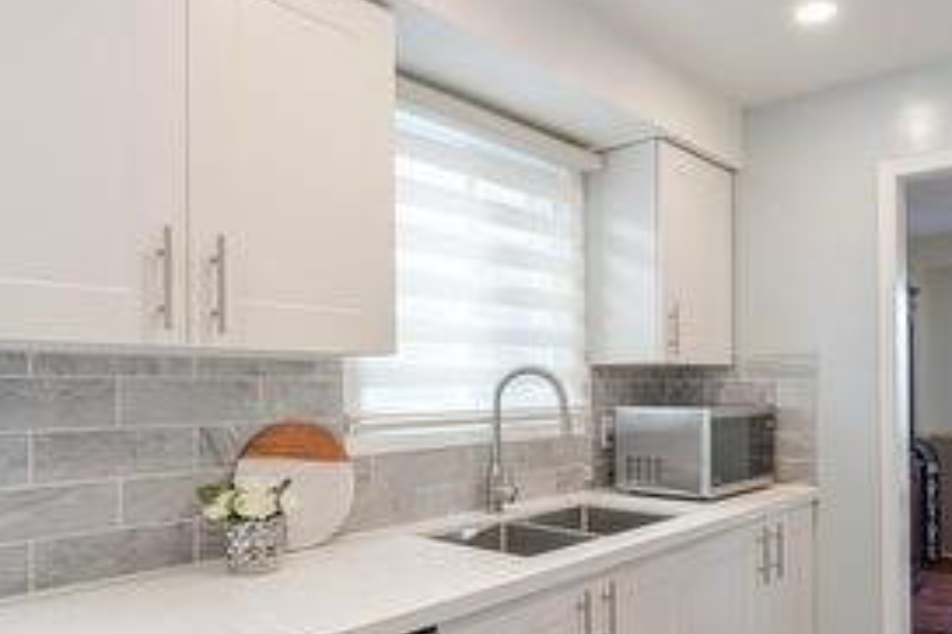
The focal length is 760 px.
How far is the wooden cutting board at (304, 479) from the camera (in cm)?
181.2
